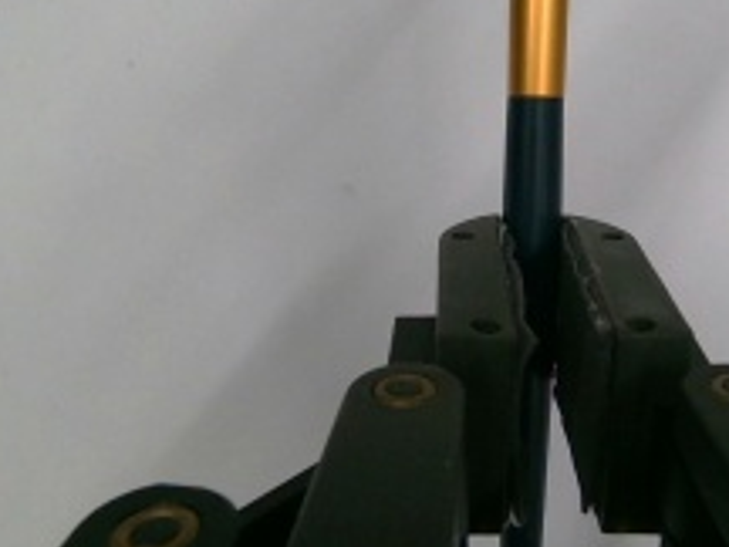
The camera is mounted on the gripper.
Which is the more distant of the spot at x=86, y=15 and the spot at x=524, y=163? the spot at x=86, y=15
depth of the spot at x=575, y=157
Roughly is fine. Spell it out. sixteen centimetres
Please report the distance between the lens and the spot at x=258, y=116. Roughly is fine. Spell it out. seventeen centimetres
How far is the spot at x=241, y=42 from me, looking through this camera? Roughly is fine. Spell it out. seventeen centimetres
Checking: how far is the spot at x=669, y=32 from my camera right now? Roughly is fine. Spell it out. sixteen centimetres
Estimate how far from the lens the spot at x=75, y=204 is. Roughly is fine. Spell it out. seventeen centimetres
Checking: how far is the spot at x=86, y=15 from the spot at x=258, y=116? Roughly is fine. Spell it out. five centimetres
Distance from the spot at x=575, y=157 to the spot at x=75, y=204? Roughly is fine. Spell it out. eleven centimetres
